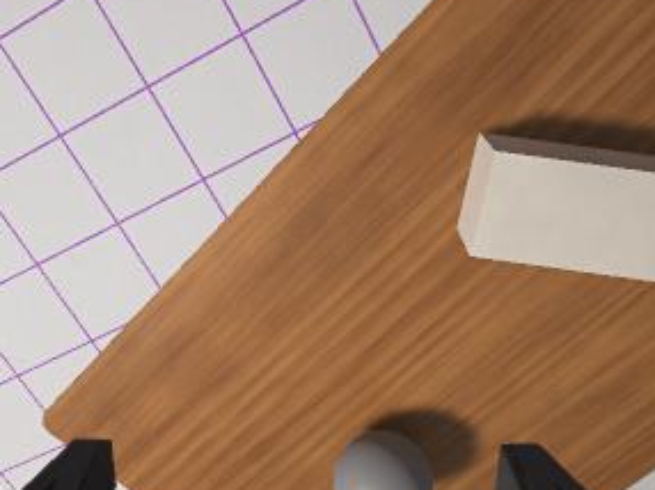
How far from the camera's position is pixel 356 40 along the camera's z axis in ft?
1.07

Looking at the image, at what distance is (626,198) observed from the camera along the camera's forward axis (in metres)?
0.32

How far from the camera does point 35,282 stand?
0.38 m

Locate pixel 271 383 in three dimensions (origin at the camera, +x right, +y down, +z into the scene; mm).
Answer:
(-34, 82, 403)

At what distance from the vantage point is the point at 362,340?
0.39 metres

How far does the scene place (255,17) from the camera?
0.32 metres

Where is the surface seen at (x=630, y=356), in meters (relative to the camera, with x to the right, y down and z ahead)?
(0.170, 0.062, 0.393)

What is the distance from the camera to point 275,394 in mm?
407

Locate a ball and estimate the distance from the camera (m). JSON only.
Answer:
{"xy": [383, 484], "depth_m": 0.368}

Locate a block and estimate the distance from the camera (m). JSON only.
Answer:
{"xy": [642, 216], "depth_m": 0.322}

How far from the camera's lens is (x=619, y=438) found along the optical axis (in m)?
0.41

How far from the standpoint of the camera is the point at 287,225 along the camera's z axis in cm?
36.4
